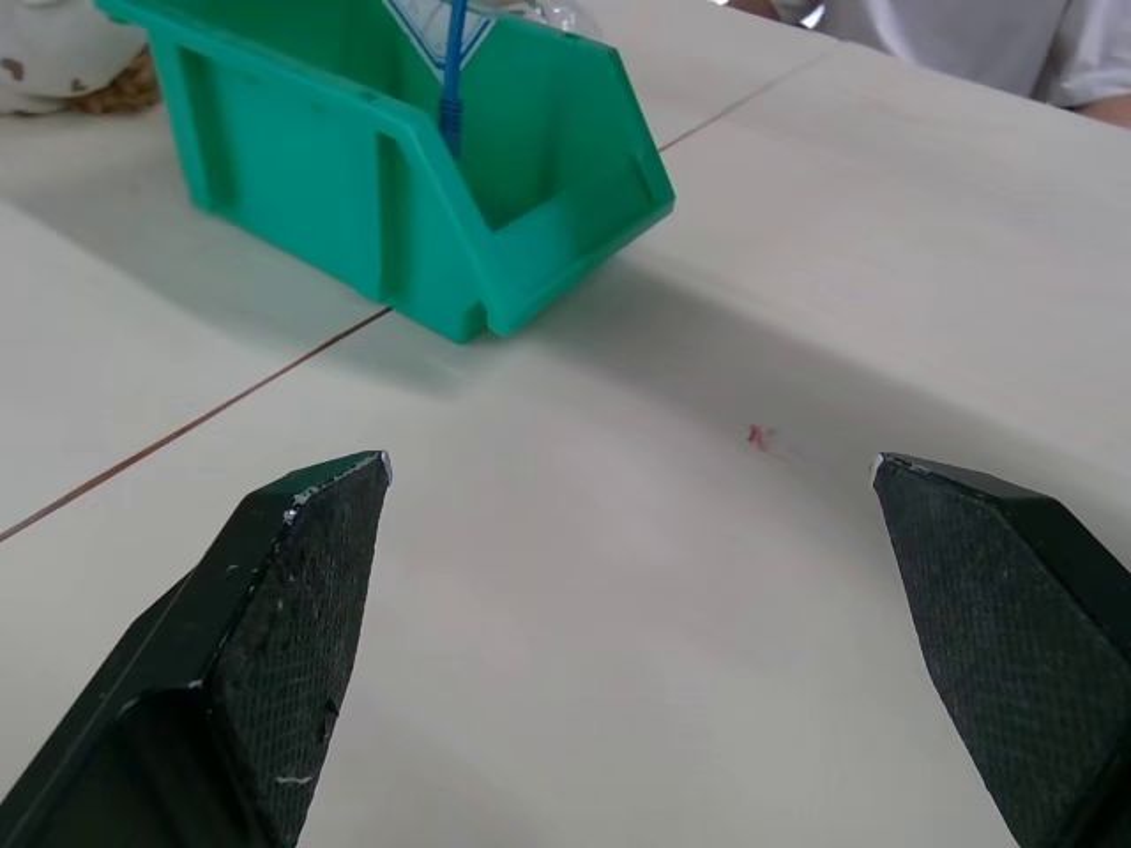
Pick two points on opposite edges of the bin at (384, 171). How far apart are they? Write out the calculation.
Actual span ≈ 18.0 cm
Endpoints: (182, 171), (665, 171)
Span in the image = 665 - 182 = 483 px
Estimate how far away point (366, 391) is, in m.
0.219
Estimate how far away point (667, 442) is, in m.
0.217
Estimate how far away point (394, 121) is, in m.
0.190
